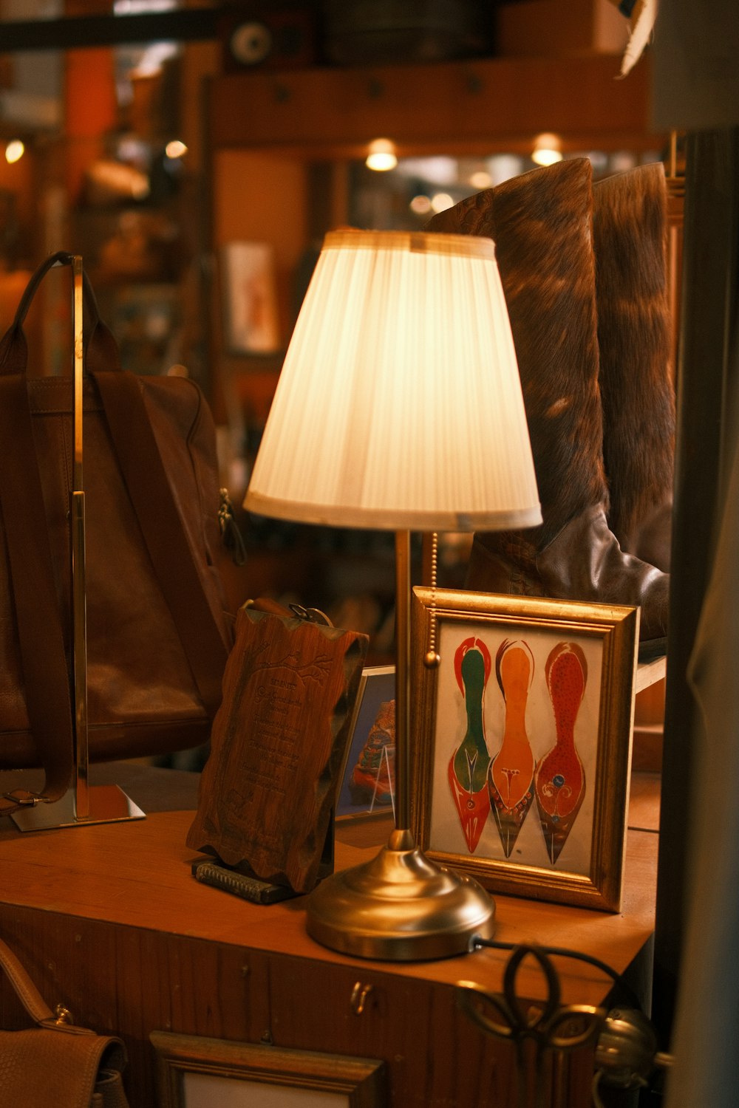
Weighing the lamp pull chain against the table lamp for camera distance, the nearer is the table lamp.
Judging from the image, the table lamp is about 0.51 m long.
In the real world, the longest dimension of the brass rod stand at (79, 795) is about 0.51 m.
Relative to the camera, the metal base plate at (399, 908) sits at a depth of 1.41 m.
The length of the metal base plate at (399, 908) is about 0.14 m.
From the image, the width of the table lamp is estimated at 0.21 m.
